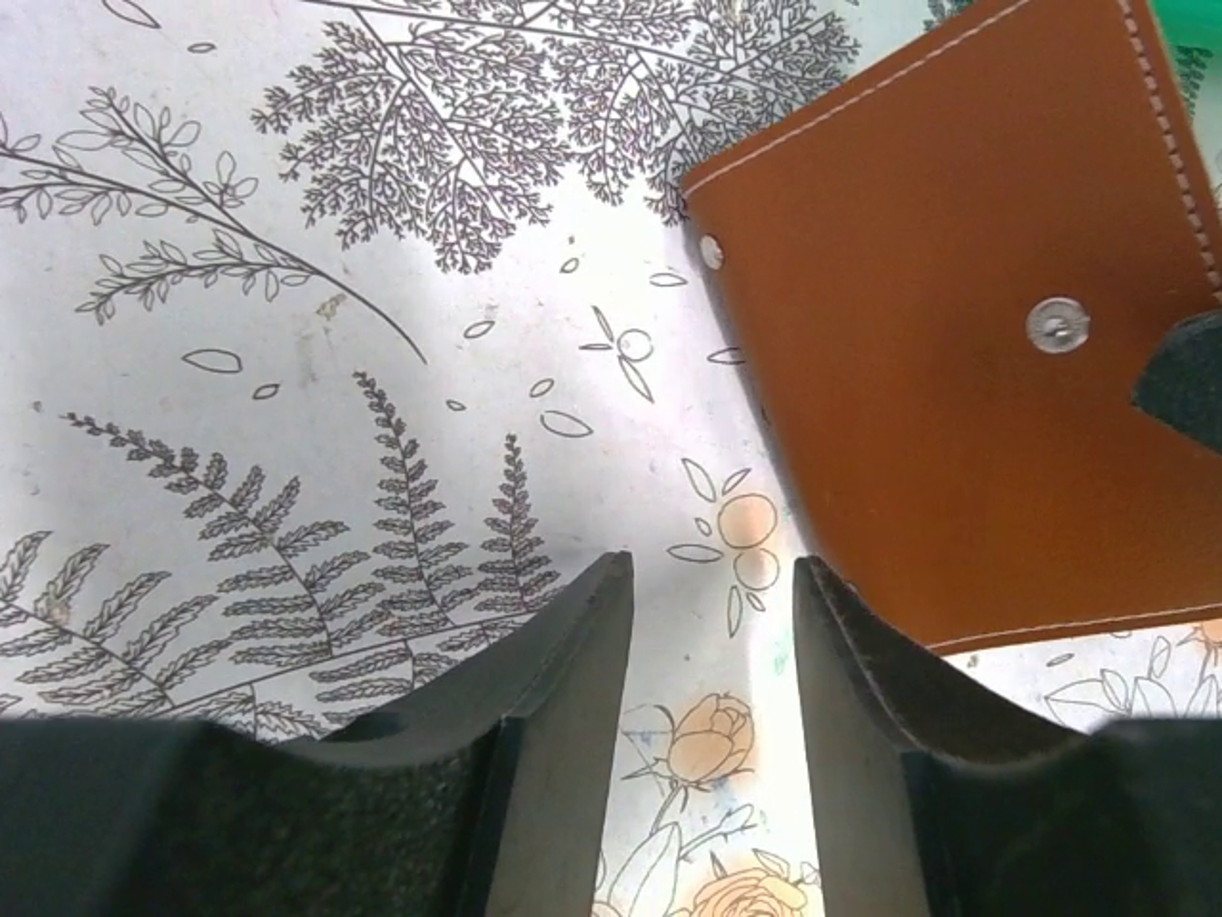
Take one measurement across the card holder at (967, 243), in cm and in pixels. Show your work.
Physical size ≈ 10.0 cm
Edge pixels: (898, 52), (1099, 629)
Apparent size = √((1099 - 898)² + (629 - 52)²) = 611 px
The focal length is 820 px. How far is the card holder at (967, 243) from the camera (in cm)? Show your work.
Distance from the camera = focal length × physical size / apparent size = 820 × 10.0 / 611 = 13.4 cm
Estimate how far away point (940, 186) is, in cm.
13.2
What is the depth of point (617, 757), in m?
0.156
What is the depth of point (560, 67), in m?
0.159
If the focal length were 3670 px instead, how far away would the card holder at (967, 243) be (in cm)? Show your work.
Distance from the camera = focal length × physical size / apparent size = 3670 × 10.0 / 611 = 60.1 cm
